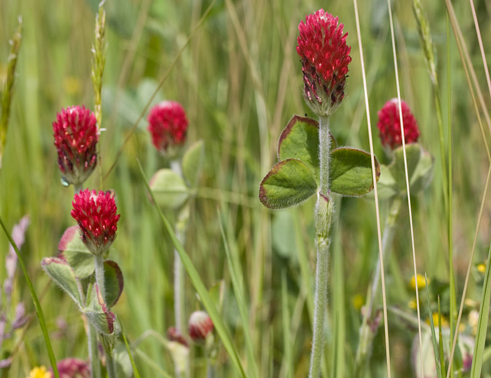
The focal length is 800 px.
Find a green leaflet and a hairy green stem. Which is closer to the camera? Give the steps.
Green leaflet: at (287, 184), depth: about 28.6 cm
Hairy green stem: at (375, 287), depth: about 34.2 cm
Comparison: 28.6 < 34.2
Closer to the camera: green leaflet
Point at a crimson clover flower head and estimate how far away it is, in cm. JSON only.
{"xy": [323, 61], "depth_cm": 25.9}
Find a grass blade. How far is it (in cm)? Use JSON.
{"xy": [200, 286], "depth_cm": 29.3}
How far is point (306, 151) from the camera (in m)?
0.298
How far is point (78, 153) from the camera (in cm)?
30.4
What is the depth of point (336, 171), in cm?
28.9
